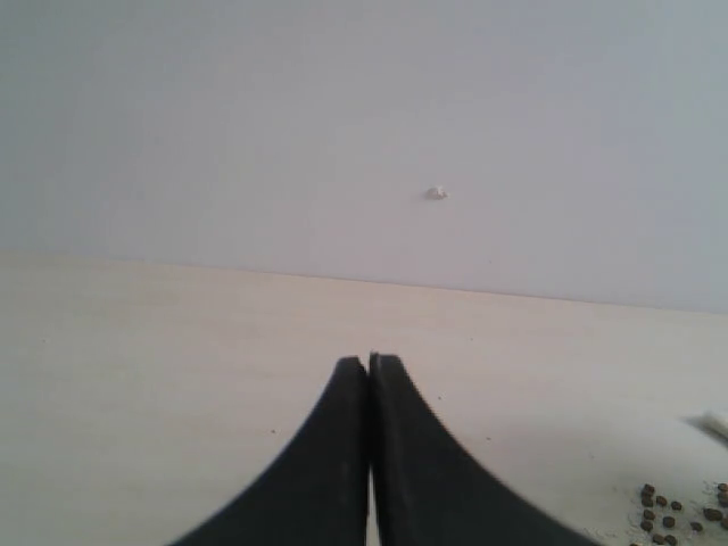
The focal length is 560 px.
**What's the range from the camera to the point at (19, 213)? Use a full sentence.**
In camera coordinates, the point at (19, 213) has a depth of 63.4 centimeters.

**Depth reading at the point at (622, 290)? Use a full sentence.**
The range from the camera to the point at (622, 290) is 72.5 centimeters.

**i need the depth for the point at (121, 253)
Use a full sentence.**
From the lens, the point at (121, 253) is about 66.4 centimeters away.

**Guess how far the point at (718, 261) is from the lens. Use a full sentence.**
Along the camera's viewing axis, the point at (718, 261) is 71.5 centimeters out.

